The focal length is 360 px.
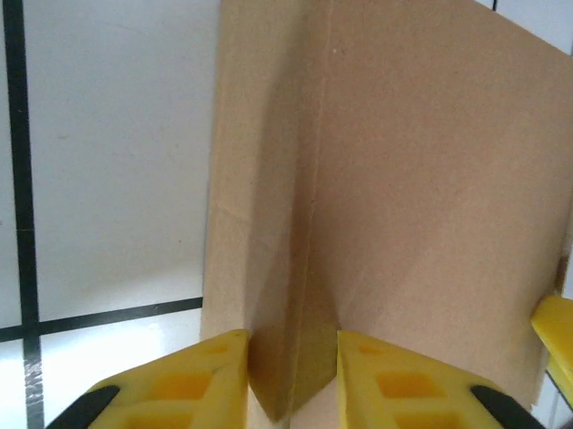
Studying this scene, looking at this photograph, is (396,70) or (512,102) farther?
(512,102)

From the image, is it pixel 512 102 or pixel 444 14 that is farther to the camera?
pixel 512 102

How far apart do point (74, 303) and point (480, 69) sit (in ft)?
0.43

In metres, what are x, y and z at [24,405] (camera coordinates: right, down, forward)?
(-0.072, 0.053, 0.097)

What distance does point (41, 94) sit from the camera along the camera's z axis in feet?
0.29

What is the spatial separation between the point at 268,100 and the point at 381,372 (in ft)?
0.21

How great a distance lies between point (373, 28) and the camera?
3.00 inches

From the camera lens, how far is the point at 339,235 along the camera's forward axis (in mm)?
82

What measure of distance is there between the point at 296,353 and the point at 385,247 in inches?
1.33

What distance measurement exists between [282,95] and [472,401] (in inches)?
2.66

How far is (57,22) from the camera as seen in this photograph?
8.8 cm

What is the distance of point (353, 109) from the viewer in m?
0.08

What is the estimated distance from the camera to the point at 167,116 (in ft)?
0.35

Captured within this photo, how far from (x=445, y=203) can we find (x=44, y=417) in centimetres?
12.9

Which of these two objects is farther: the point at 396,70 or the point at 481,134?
the point at 481,134

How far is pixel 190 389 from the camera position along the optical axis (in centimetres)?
7.2

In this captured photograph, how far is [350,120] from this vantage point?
0.255ft

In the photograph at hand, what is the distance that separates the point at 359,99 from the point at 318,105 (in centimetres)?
1.1

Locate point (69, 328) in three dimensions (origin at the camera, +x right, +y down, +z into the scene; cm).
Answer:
(-6.1, 3.2, 10.0)

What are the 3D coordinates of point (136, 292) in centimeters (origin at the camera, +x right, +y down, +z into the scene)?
(-4.6, 2.4, 10.9)

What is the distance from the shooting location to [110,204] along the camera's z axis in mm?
101
